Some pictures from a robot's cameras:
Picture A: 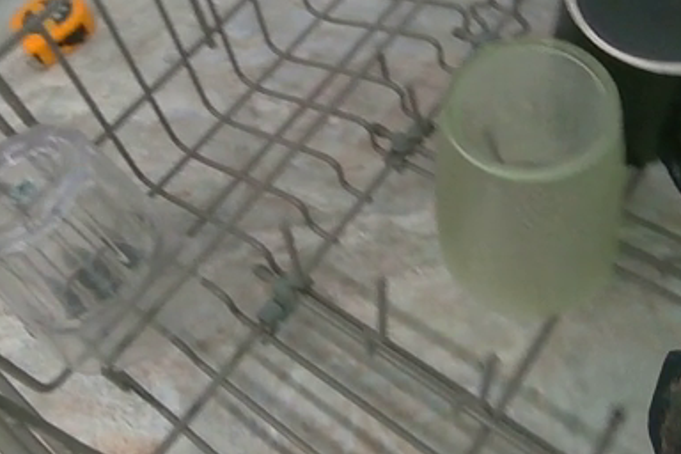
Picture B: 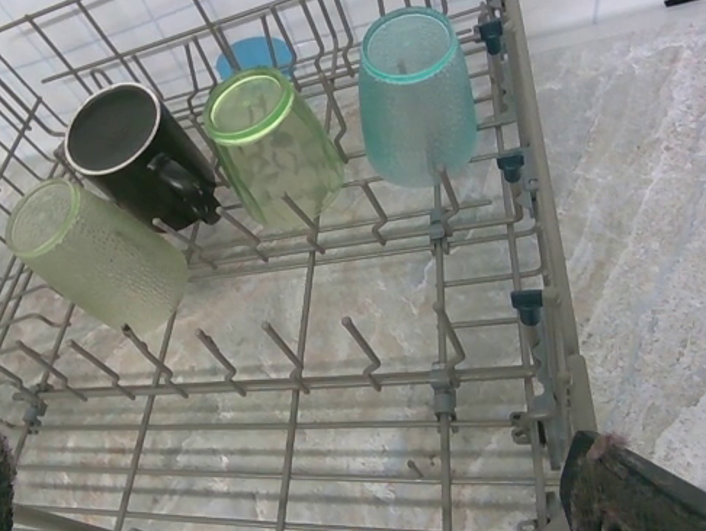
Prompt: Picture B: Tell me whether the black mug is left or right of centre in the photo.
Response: left

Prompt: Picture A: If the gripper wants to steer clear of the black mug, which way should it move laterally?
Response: left

